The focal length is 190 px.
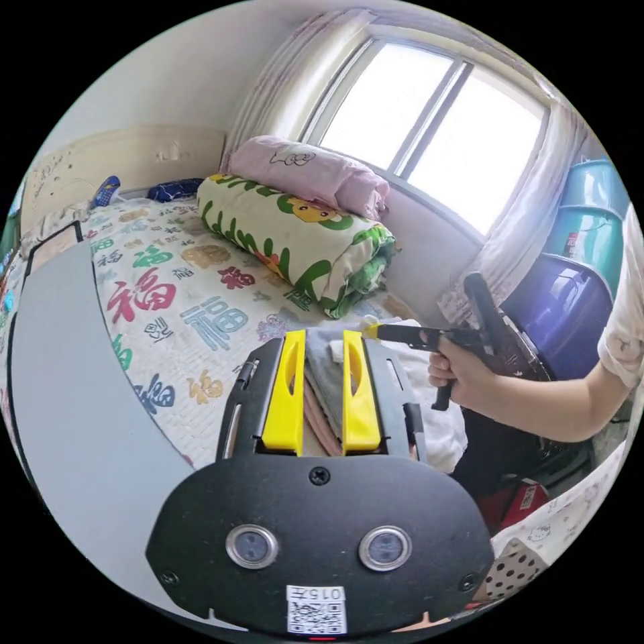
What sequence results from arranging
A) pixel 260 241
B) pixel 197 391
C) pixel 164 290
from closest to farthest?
pixel 197 391 < pixel 164 290 < pixel 260 241

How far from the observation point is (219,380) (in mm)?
401

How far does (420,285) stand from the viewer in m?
1.183

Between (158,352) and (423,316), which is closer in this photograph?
(158,352)

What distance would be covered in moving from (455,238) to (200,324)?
1403mm

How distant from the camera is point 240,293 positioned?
0.649 m

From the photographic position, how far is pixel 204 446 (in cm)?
28.7

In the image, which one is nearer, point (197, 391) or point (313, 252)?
point (197, 391)

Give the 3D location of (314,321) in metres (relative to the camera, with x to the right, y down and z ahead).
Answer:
(-0.044, -0.027, 0.700)

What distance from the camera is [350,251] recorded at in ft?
2.086

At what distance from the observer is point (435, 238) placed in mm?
1022

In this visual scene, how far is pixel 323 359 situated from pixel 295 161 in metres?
0.913

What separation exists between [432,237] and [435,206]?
22.0 cm

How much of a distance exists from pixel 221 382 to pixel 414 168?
1.749m

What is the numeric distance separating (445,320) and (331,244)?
98.9 cm

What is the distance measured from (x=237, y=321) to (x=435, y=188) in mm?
1542

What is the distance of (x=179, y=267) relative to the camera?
23.81 inches

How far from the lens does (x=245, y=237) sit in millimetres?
758

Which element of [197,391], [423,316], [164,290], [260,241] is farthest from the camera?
[423,316]

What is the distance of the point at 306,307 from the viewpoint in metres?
0.746

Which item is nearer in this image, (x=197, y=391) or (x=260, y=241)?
(x=197, y=391)

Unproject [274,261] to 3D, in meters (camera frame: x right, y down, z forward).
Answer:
(-0.219, -0.284, 0.745)

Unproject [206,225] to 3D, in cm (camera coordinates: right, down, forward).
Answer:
(-72.1, -61.9, 89.6)
